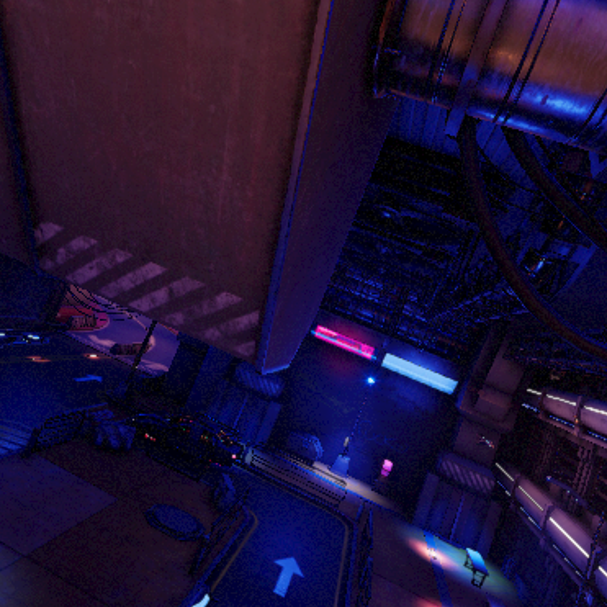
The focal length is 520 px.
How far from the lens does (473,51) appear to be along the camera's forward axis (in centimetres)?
409

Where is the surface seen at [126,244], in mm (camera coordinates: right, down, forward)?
(-1766, -610, 5164)

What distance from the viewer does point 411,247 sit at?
17.8 m

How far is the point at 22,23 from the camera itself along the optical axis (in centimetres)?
399

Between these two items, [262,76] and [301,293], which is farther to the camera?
[301,293]

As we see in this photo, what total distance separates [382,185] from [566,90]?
25.3ft

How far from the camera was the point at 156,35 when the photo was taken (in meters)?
3.63

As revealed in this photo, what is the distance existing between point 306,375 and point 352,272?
25.3ft

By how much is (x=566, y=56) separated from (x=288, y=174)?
8.31 ft

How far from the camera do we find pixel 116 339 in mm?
47465

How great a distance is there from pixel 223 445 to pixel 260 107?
2320 cm

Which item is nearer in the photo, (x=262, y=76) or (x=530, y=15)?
(x=262, y=76)

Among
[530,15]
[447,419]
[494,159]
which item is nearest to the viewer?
[530,15]

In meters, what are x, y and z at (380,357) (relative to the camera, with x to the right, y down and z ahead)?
(4.83, 3.17, 34.09)

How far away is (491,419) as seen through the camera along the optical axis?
3050 centimetres

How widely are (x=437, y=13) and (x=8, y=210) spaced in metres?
4.79

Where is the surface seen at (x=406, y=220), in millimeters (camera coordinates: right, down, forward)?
(3232, -2693, 16292)

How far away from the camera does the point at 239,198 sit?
4.30 meters

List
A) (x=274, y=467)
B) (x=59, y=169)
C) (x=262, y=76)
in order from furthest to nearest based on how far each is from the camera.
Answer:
1. (x=274, y=467)
2. (x=59, y=169)
3. (x=262, y=76)

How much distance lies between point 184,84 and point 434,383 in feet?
105

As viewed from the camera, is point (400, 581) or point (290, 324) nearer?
point (290, 324)

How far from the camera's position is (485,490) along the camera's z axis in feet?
99.6

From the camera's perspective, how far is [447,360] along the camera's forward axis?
3307cm
